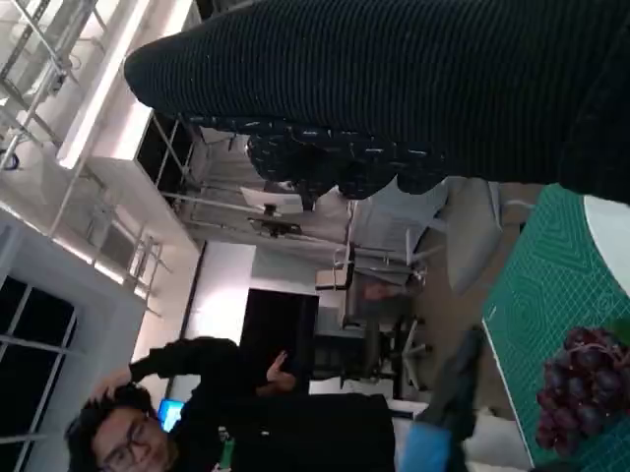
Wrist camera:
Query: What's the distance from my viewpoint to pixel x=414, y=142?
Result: Measured from the camera, pixel x=414, y=142 is 0.073 m away.
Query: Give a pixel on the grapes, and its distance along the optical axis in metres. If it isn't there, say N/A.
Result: x=581, y=378, 0.376 m
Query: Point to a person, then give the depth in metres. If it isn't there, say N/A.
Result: x=198, y=414, 0.929 m
